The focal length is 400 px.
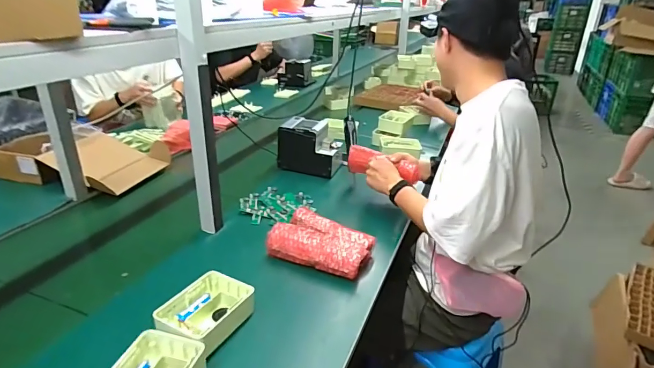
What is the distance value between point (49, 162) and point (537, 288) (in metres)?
1.851

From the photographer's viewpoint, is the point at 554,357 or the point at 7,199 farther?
the point at 554,357

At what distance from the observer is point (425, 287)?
103.3 centimetres

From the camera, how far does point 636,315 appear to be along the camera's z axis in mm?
1349

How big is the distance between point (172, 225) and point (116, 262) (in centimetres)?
20.5

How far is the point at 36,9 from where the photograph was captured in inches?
20.91

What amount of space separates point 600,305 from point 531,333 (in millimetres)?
317

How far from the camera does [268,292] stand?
30.87 inches

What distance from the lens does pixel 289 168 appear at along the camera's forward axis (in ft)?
4.291

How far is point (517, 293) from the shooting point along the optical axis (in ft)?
3.082

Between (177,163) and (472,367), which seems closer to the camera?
(472,367)

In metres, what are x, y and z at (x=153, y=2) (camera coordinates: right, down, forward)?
(-0.345, -0.360, 0.802)

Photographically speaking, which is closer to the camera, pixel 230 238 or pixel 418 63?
pixel 230 238

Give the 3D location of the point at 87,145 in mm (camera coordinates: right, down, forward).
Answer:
(-734, -117, 1234)

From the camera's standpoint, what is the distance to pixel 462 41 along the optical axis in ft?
3.076

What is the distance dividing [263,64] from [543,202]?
180.7 cm

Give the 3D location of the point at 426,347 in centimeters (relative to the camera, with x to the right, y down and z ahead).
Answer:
(25.1, 41.0, 101.3)

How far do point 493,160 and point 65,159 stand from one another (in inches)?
41.48

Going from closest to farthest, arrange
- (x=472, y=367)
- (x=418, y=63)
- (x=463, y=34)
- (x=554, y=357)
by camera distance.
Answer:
(x=463, y=34) < (x=472, y=367) < (x=554, y=357) < (x=418, y=63)

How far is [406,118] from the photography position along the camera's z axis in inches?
63.90

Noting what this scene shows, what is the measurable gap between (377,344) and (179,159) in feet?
2.828

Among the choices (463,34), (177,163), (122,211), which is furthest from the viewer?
(177,163)

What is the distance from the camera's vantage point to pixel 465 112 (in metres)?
0.870
